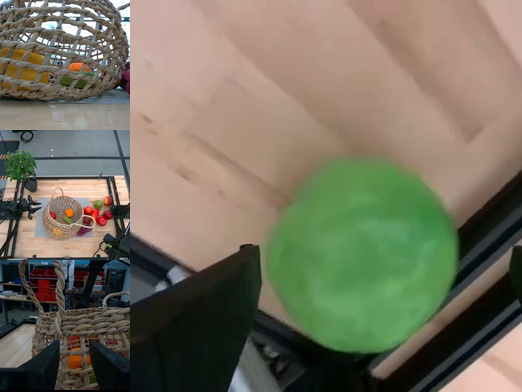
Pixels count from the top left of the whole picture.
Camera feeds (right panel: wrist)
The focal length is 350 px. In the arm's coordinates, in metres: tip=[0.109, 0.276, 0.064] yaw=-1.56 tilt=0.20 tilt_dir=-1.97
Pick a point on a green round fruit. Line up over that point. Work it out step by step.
Green round fruit: at (361, 256)
Where the gripper would land: (375, 217)
Offset right in the image ≈ -0.006 m
Offset up in the image ≈ -0.014 m
Image right, in the arm's axes = (cos(yaw), sin(yaw)) = (cos(-1.56), sin(-1.56)) = (0.011, -1.000)
Image up, in the arm's axes = (-sin(yaw), cos(yaw)) = (1.000, 0.011)
Move = offset right * image right + offset up * image up = -0.006 * (0.011, -1.000) + (-0.014) * (1.000, 0.011) = (-0.014, 0.006) m
Goal = tip + move = (0.109, 0.276) + (-0.014, 0.006) = (0.095, 0.282) m
Length of the move = sqrt((-0.014)^2 + 0.006^2) = 0.015 m
Lined up to begin with (within 0.02 m)? 0.015 < 0.02, so yes
